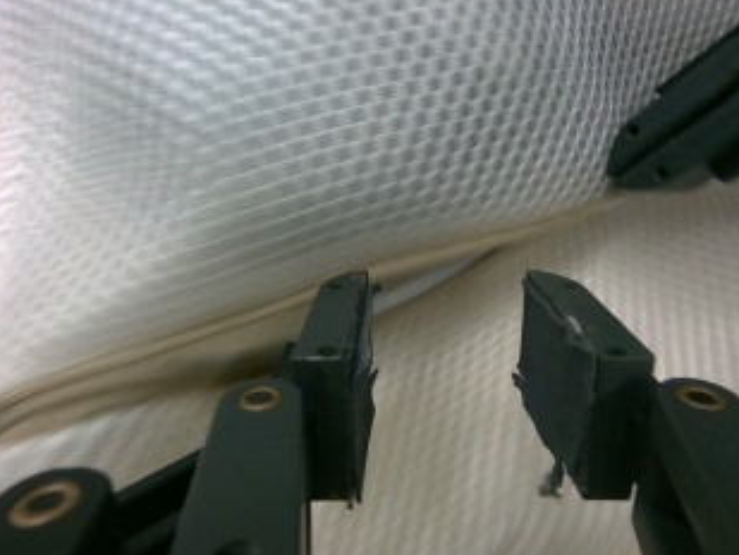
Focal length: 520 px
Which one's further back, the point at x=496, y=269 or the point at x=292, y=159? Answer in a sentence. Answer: Of the point at x=496, y=269 and the point at x=292, y=159, the camera is farther from the point at x=496, y=269.
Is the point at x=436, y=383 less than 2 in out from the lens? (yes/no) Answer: no
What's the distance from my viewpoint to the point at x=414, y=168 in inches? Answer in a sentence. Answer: From the viewpoint of this photo, the point at x=414, y=168 is 4.8 in away.
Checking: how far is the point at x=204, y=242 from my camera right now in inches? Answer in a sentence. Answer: From the look of it, the point at x=204, y=242 is 4.9 in from the camera.
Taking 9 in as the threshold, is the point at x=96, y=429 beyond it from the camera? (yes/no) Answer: no
